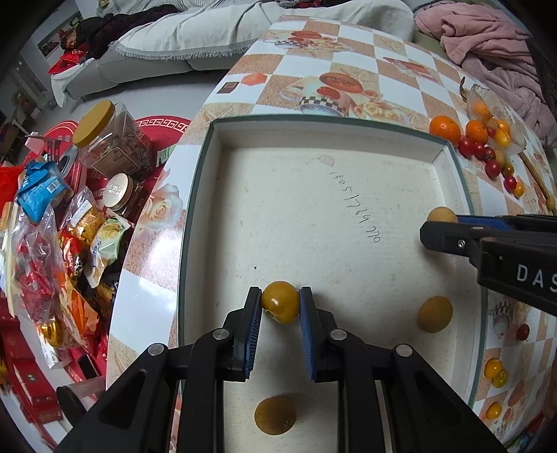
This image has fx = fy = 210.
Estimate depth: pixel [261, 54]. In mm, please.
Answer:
222
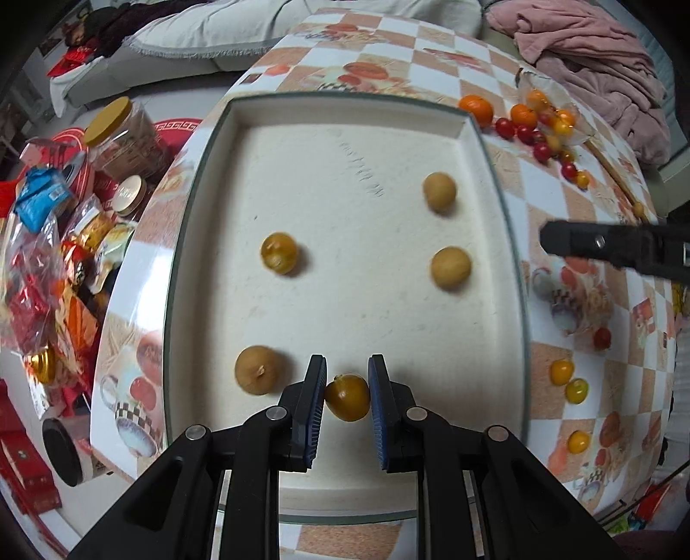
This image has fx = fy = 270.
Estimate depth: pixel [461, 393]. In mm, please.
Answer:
153
